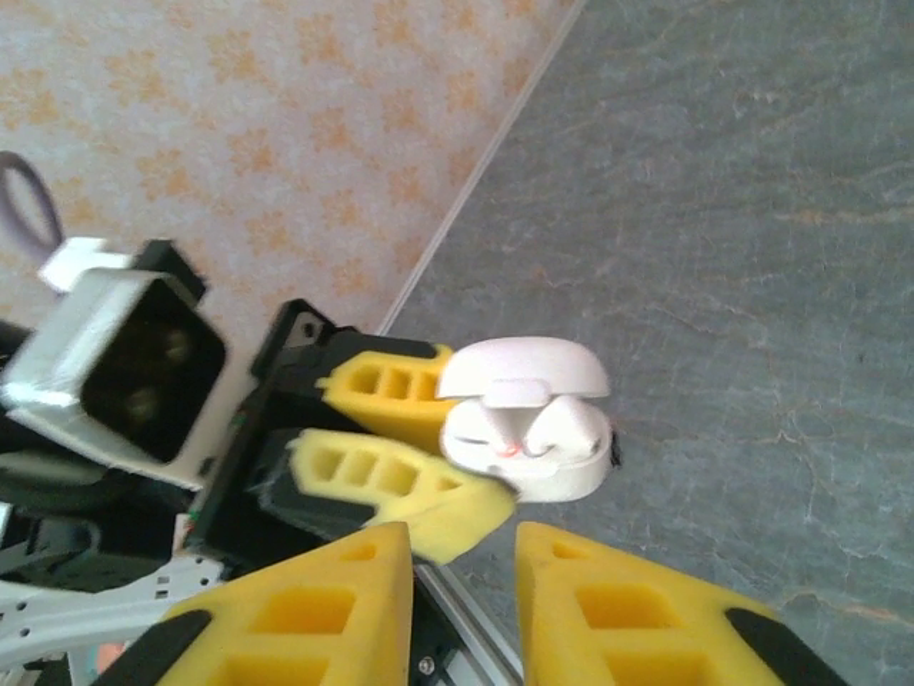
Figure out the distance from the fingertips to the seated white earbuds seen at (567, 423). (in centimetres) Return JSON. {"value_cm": 5.4}
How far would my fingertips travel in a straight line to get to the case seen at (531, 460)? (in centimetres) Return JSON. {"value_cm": 5.5}
